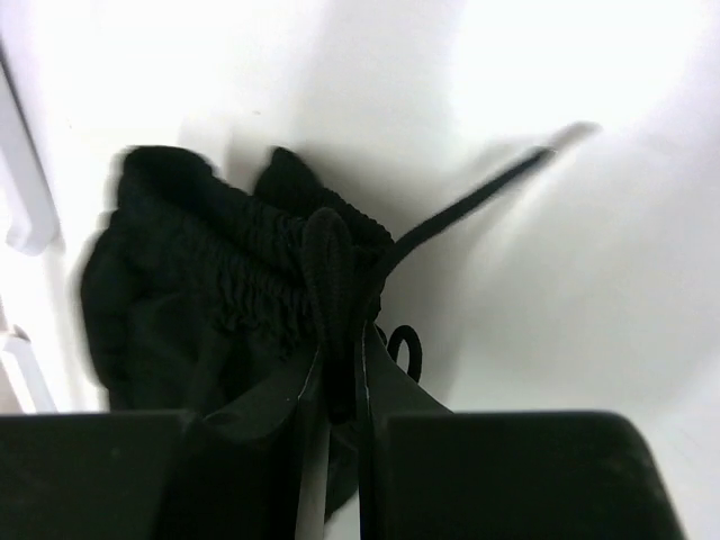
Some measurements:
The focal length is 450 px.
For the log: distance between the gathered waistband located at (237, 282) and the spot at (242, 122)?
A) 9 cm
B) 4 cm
A) 9 cm
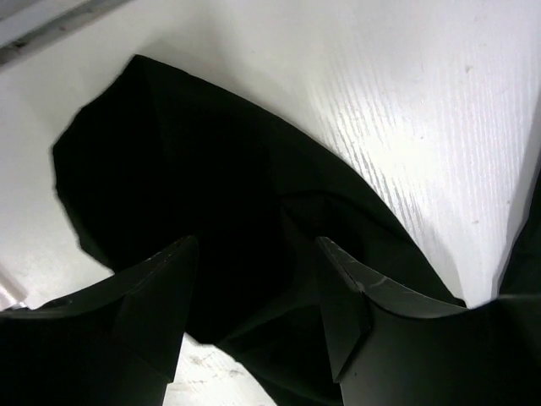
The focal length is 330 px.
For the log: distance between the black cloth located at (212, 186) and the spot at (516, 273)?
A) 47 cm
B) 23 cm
B) 23 cm
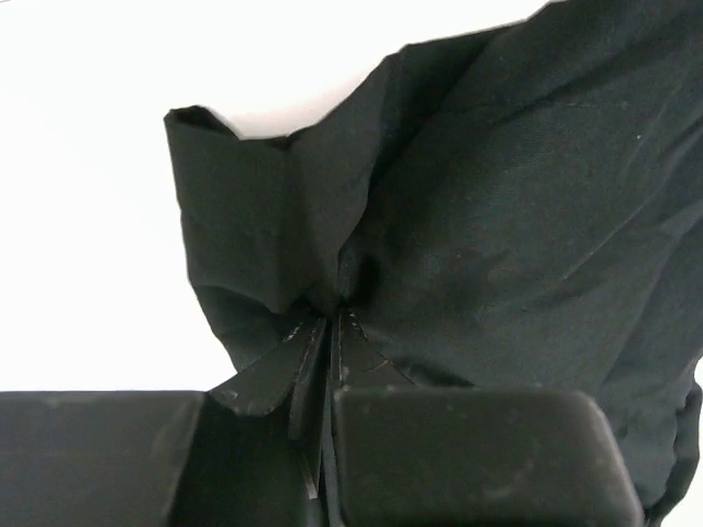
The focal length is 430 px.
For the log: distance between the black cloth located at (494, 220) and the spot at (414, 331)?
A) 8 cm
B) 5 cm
B) 5 cm
